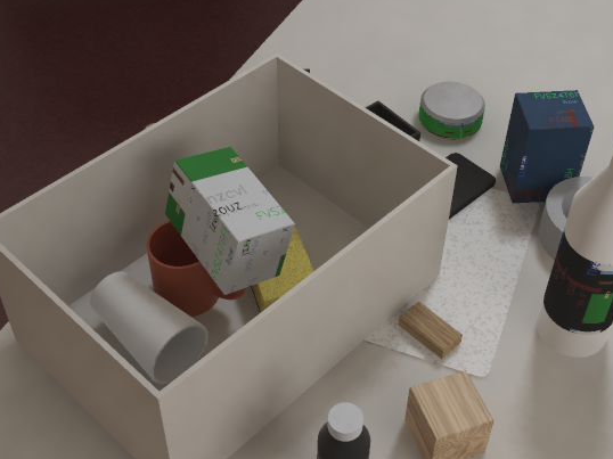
the surface at column 189, row 402 camera range (centimetres): 79
depth reading for the box near column 228, row 219 (centimetres): 90
the bottle near column 601, row 244 depth (from camera) (centimetres): 86
